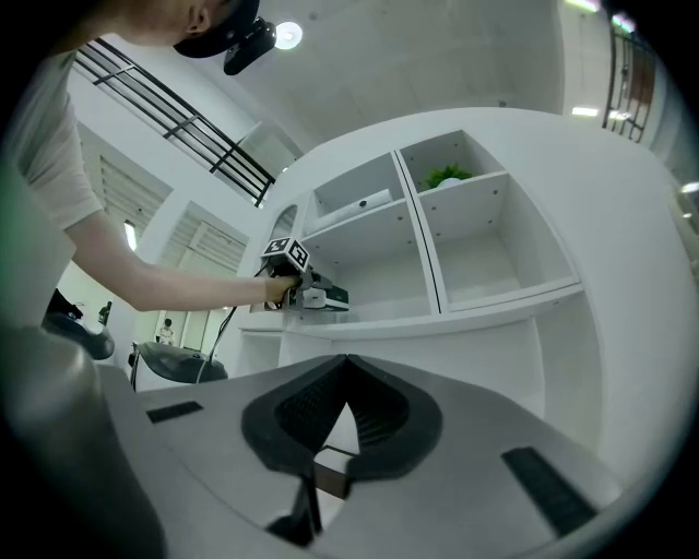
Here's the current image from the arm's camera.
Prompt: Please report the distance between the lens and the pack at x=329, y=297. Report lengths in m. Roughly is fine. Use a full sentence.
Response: Along the camera's viewing axis, the pack at x=329, y=297 is 0.45m out.

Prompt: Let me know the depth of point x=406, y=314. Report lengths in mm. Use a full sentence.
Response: In this image, the depth of point x=406, y=314 is roughly 522mm.

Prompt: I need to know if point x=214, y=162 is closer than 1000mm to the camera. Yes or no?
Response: No

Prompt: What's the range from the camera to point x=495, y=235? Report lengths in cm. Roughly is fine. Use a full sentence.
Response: The camera is separated from point x=495, y=235 by 45cm.

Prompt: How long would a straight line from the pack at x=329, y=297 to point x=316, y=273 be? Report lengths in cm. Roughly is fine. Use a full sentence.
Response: The distance of the pack at x=329, y=297 from point x=316, y=273 is about 9cm.

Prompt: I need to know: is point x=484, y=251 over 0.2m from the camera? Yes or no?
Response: Yes

